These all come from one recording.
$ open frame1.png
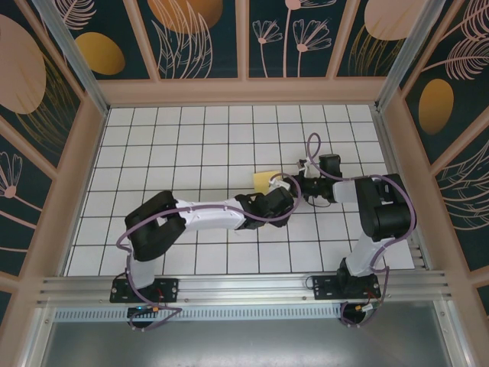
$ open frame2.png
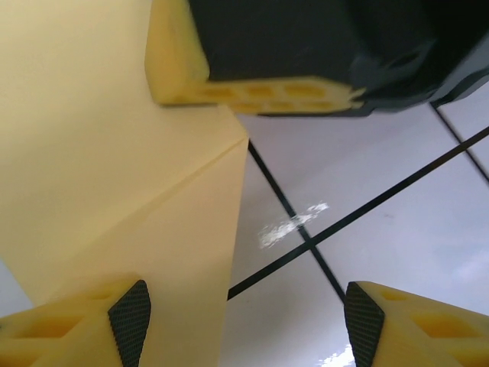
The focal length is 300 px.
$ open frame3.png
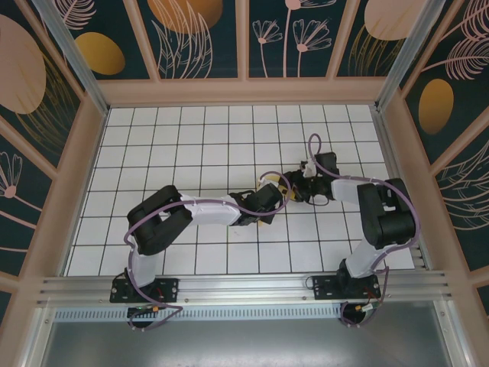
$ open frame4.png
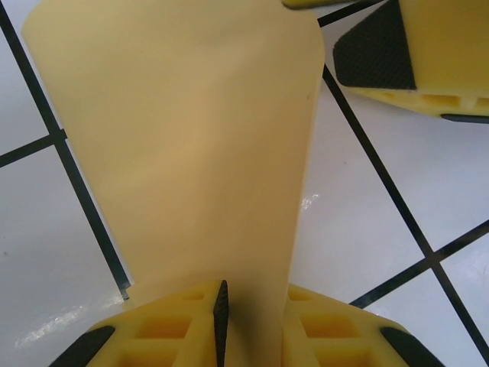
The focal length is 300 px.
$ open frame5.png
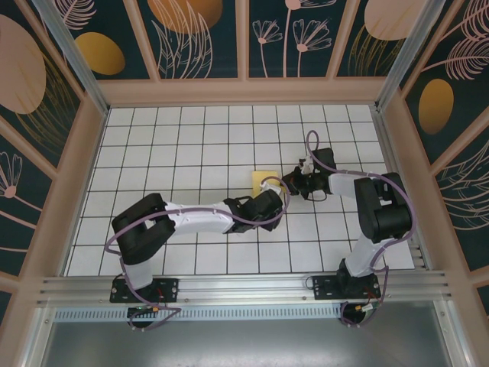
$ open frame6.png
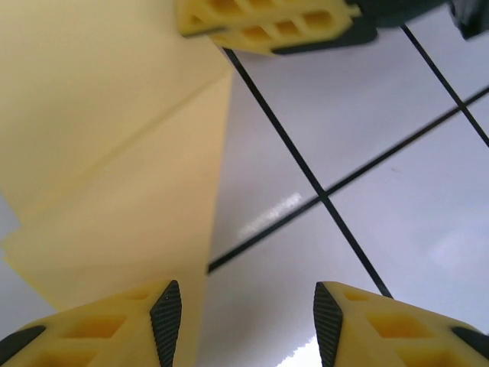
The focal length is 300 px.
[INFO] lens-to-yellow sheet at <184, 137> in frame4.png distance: 10.8 centimetres
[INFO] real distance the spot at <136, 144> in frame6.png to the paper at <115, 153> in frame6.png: 1.0 centimetres
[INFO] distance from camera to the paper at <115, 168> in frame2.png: 10.0 centimetres
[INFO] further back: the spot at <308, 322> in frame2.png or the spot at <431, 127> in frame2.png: The spot at <431, 127> in frame2.png
